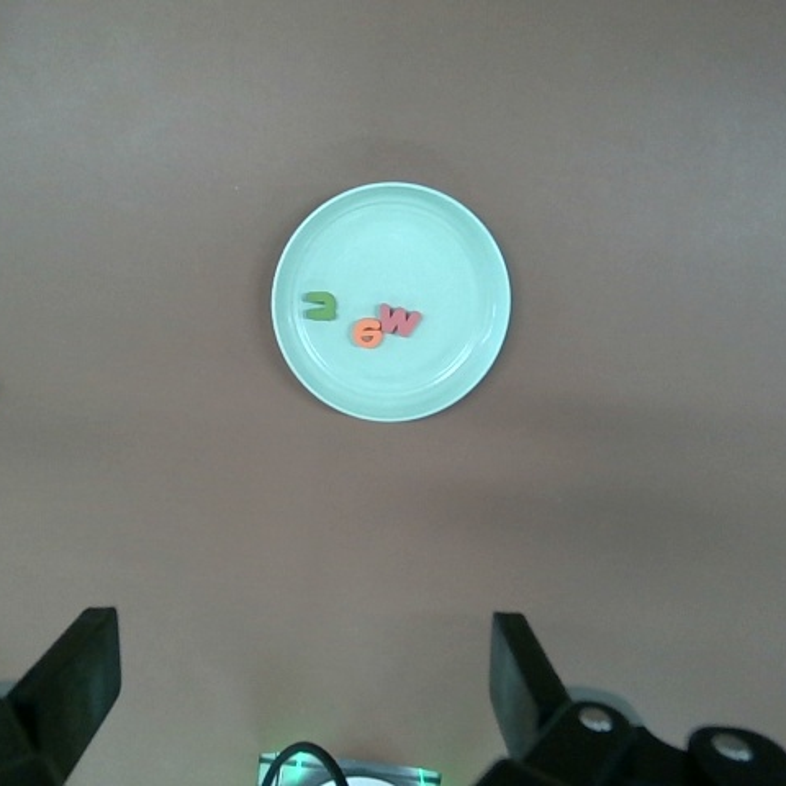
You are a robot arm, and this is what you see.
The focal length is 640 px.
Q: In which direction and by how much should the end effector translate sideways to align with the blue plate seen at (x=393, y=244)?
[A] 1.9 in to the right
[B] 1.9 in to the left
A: [A] 1.9 in to the right
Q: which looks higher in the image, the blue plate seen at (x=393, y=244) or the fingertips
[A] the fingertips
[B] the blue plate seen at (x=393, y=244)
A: [B] the blue plate seen at (x=393, y=244)
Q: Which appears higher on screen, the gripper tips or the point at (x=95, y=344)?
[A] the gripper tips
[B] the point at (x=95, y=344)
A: [B] the point at (x=95, y=344)
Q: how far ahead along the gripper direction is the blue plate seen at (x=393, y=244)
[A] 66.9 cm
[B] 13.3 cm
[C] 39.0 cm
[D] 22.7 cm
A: [C] 39.0 cm
